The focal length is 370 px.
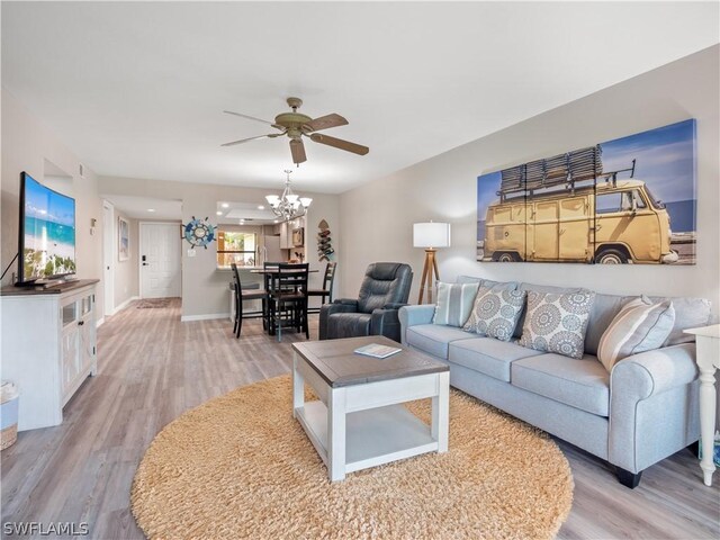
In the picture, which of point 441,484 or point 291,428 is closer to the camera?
point 441,484

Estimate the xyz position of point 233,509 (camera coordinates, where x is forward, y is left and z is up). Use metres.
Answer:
(1.61, 0.55, -1.04)

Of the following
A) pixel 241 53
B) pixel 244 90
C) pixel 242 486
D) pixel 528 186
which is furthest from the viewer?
pixel 528 186

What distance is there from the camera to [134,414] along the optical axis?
2.58 metres

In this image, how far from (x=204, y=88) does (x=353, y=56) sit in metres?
1.18

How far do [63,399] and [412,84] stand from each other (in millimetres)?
3292

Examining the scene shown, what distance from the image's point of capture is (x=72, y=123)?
344 centimetres

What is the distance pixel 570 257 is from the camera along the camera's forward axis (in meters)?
2.92

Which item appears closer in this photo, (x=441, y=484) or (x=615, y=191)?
(x=441, y=484)

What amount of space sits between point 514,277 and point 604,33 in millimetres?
1989

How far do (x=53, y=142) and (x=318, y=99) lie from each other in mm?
2934

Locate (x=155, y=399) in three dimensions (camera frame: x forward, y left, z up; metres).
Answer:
(2.84, 1.57, -1.00)

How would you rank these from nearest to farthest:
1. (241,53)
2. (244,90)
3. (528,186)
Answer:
(241,53) < (244,90) < (528,186)

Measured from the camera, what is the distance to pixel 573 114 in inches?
116

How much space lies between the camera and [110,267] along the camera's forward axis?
714cm

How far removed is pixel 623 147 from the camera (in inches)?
101

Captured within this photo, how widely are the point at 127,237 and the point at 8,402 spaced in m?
7.86

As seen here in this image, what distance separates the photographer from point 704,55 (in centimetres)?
220

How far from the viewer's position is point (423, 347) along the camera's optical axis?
3160mm

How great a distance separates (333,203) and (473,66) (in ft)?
16.5

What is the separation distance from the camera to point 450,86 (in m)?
2.68

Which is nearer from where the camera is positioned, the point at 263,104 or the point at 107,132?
the point at 263,104

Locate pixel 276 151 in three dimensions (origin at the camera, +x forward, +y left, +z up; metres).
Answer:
(4.27, 0.97, 1.37)
